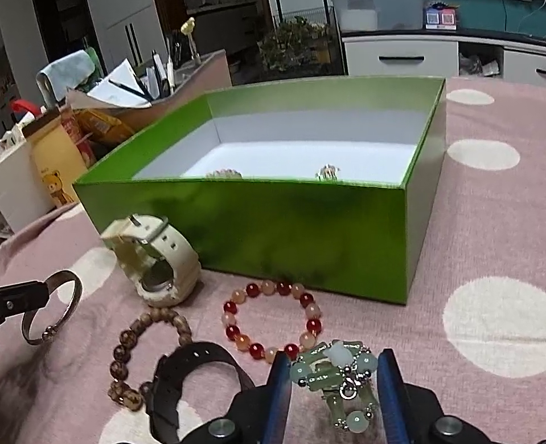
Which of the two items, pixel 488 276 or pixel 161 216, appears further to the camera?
pixel 161 216

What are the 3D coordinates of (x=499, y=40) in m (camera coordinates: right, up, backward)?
(1.055, 0.967, -1.318)

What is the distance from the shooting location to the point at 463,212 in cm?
22.7

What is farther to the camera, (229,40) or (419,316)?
(229,40)

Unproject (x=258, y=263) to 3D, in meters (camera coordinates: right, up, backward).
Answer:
(-0.009, -0.025, -0.211)

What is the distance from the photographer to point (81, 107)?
19.18 inches

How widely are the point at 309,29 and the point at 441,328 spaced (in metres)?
2.051

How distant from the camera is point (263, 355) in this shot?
17.2 cm

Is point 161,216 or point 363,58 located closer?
point 161,216

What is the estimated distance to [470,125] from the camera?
1.145 feet

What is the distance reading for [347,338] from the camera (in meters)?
0.169

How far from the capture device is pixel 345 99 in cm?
32.8

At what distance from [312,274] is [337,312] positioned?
2.6cm

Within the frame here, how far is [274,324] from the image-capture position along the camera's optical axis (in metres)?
0.190

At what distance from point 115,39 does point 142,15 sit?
0.392 m

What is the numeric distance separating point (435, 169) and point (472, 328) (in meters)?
0.117

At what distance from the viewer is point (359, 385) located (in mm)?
110
